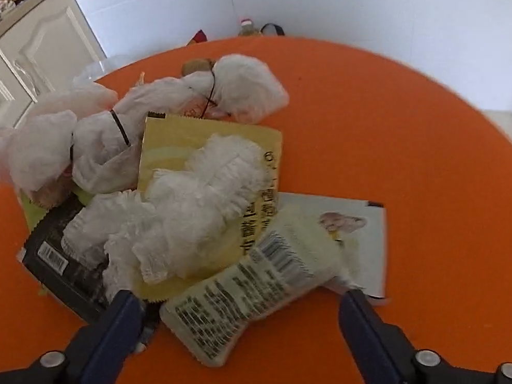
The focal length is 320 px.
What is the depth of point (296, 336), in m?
0.139
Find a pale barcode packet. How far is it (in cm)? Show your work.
Location: (294, 255)
Endpoints: (183, 343), (325, 229)
Size in the image = √((325 - 183)² + (343 - 229)²) = 182 px
Physical size ≈ 8.3 cm
Depth = focal length × physical size / size in the image = 320 × 8.3 / 182 = 14.6 cm
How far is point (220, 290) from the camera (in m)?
0.137
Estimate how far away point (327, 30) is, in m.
0.930
